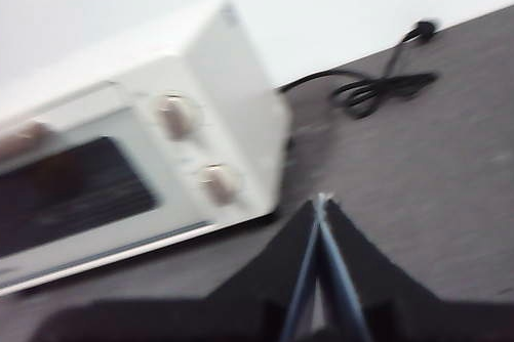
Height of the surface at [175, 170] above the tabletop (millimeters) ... 104
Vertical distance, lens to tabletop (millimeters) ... 275
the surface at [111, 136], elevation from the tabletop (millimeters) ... 154
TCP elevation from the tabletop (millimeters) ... 196
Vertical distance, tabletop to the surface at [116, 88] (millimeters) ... 193
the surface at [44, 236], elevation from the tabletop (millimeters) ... 75
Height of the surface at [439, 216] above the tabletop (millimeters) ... 0
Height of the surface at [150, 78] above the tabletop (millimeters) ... 191
